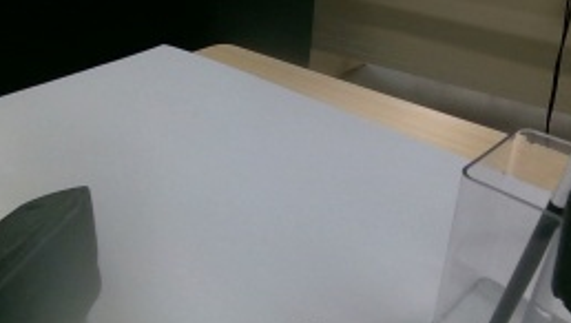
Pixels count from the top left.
Relative to the camera, the surface at x=490, y=7 sits at a depth of 1.380 m.
The surface at x=377, y=1 has a depth from the camera of 1.609 m.
Looking through the camera, the surface at x=229, y=113 is about 0.477 m away.
Along the camera's viewing axis, the surface at x=364, y=319 is 0.263 m out.
From the surface at x=392, y=82 to the surface at x=76, y=282 it is 2.033 m.
The image puts the surface at x=76, y=282 at a depth of 0.080 m.
From the lens, the surface at x=392, y=82 is about 2.023 m away.
